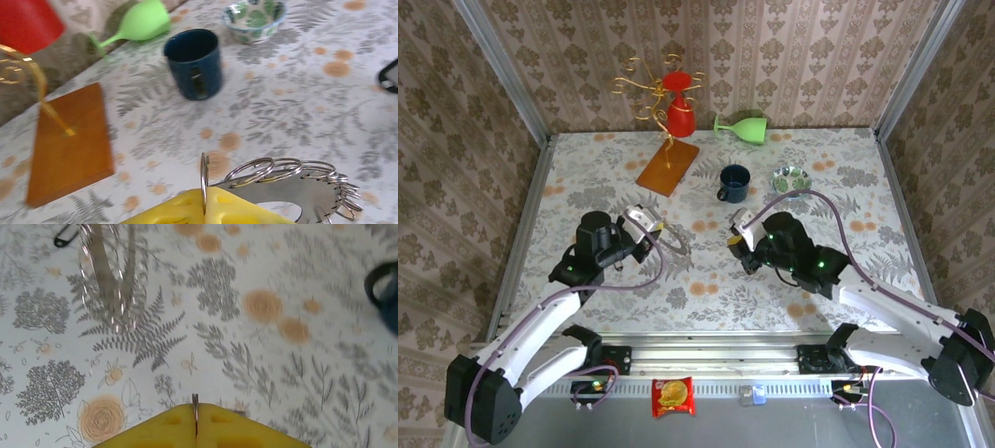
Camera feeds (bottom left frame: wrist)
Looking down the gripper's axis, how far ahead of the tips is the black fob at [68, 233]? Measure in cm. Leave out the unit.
32.3
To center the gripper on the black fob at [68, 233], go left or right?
left
